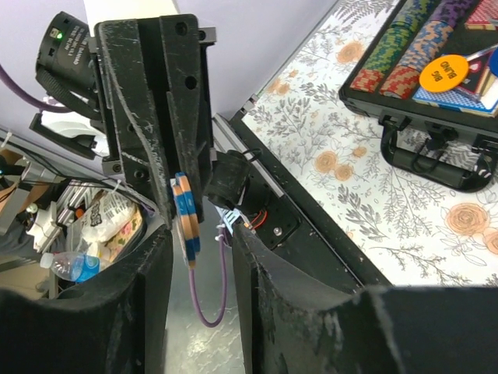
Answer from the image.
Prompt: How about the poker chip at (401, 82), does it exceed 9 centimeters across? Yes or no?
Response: no

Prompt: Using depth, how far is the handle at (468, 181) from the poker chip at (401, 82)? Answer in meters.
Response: Roughly 0.150 meters.

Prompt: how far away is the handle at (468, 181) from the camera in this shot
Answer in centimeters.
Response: The depth is 38.6 centimeters.

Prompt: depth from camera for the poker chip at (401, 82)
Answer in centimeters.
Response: Roughly 44.1 centimeters.

